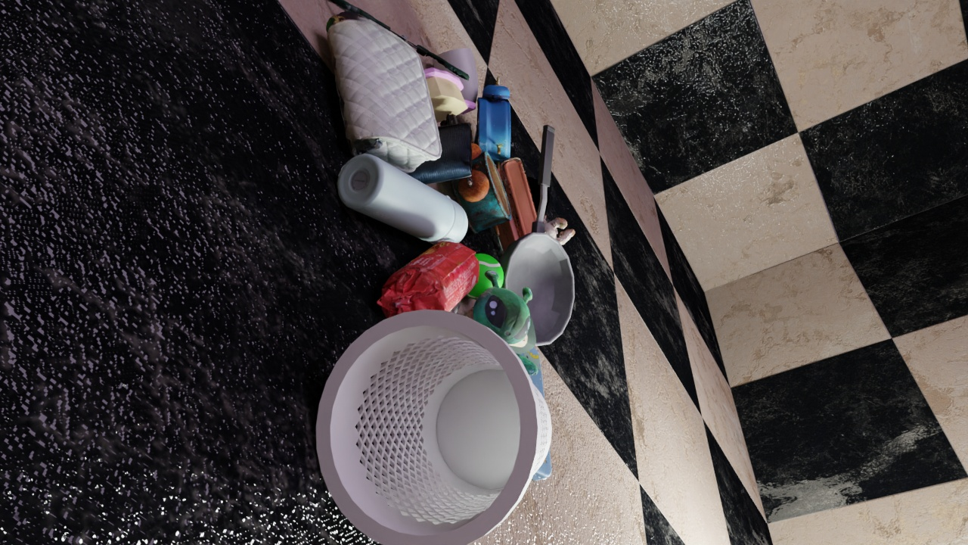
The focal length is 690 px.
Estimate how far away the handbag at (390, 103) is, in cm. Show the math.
Edges: (369, 20), (400, 169)
Physical span ≈ 19.6 cm
Apparent span = sqrt((400 - 369)^2 + (169 - 20)^2) = 152 px
Depth = focal length * physical span / apparent span = 690 * 19.6 / 152 = 89.0 cm
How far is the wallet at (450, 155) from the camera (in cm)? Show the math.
Edges: (409, 173), (470, 173)
Physical span ≈ 8.8 cm
Apparent span = 470 - 409 = 61 px
Depth = focal length * physical span / apparent span = 690 * 8.8 / 61 = 99.5 cm
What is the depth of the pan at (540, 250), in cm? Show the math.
Edges: (544, 126), (569, 320)
Physical span ≈ 31.3 cm
Apparent span = sqrt((569 - 544)^2 + (320 - 126)^2) = 196 px
Depth = focal length * physical span / apparent span = 690 * 31.3 / 196 = 110.2 cm
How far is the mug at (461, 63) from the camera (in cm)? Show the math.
Edges: (446, 51), (475, 101)
Physical span ≈ 10.3 cm
Apparent span = sqrt((475 - 446)^2 + (101 - 51)^2) = 58 px
Depth = focal length * physical span / apparent span = 690 * 10.3 / 58 = 122.5 cm
